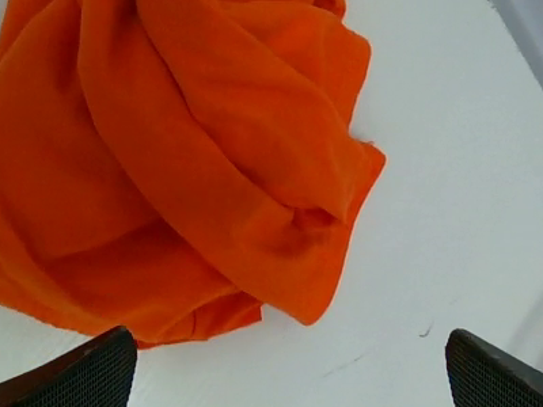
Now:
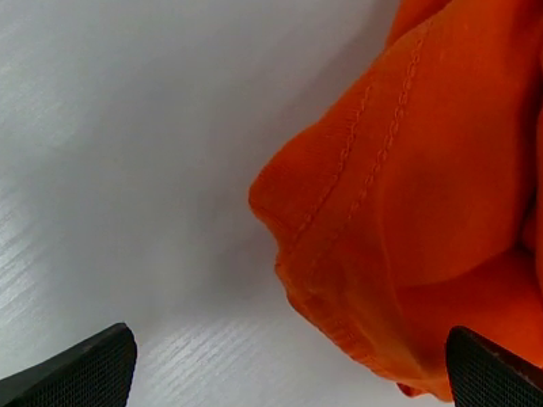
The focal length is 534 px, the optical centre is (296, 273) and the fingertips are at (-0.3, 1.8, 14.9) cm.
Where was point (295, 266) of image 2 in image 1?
out of view
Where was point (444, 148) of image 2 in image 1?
[33, 153]
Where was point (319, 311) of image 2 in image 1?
[2, 295]
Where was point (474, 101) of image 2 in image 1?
[42, 115]
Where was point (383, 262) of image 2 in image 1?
[17, 244]
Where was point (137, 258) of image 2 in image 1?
out of view
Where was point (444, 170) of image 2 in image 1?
[41, 168]
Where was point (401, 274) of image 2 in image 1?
[46, 249]
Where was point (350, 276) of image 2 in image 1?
[2, 261]
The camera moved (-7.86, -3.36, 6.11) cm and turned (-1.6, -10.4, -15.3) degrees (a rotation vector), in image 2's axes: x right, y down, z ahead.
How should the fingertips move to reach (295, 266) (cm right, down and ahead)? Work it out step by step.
In image 1: out of view, so can't triangulate
Estimated depth ≈ 14.5 cm
Right of the camera = (x - centre x) * depth / focal length = (295 - 296) * 14.5 / 534 = 0.0 cm
Down from the camera = (y - centre y) * depth / focal length = (266 - 273) * 14.5 / 534 = -0.2 cm
From the fingertips = (right, down, depth) - fingertips = (0.0, -0.2, 14.5) - (-0.3, 1.8, 14.9) = (0.3, -2.0, -0.4) cm
Between the fingers? maybe
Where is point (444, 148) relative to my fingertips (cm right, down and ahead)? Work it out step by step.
In image 1: (33, 153)
Lens distortion: small
With the camera's turn undone = (33, 153) rotated by (1.6, 10.4, 15.3) degrees = (182, 96)
Shift in x = 182 - 444 = -262 px
Pixels from centre = 182 - 296 = -114 px
Depth = (focal length * move right - pixels from centre * move ahead) / shift = (534 * (-7.86) - (-114) * 6.11) / (-262) = (-4197.24 - (-696.54)) / (-262) = -3500.7 / (-262) = 13.4 cm
Right of the camera = (x - centre x) * depth / focal length = (444 - 296) * 13.4 / 534 = 3.7 cm
Down from the camera = (y - centre y) * depth / focal length = (148 - 273) * 13.4 / 534 = -3.1 cm
From the fingertips = (right, down, depth) - fingertips = (3.7, -3.1, 13.4) - (-0.3, 1.8, 14.9) = (4.0, -4.9, -1.5) cm
Between the fingers? no
